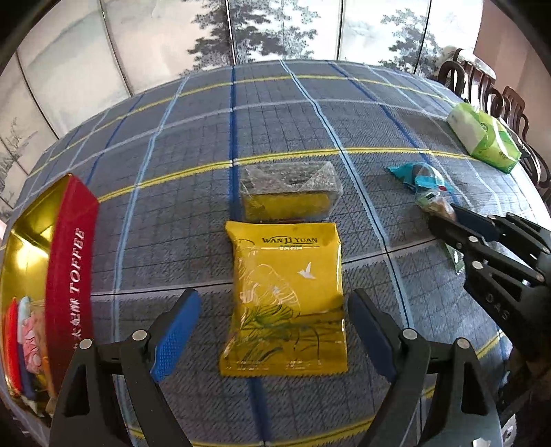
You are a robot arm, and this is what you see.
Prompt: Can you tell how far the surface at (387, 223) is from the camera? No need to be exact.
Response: around 0.15 meters

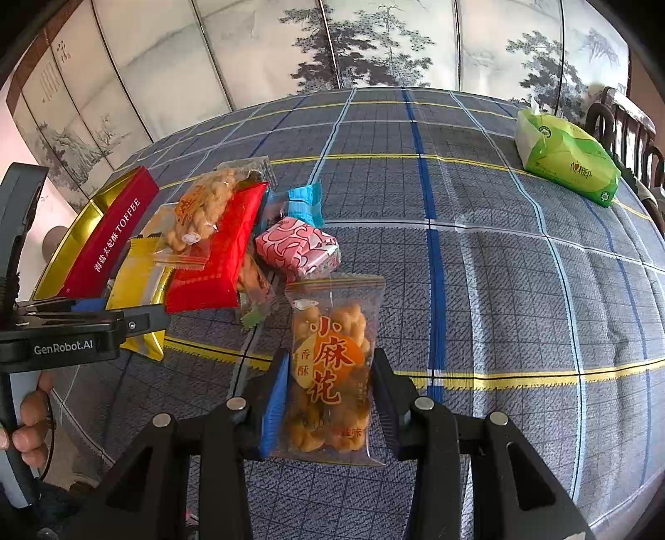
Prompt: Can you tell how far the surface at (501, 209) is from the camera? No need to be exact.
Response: around 0.17 meters

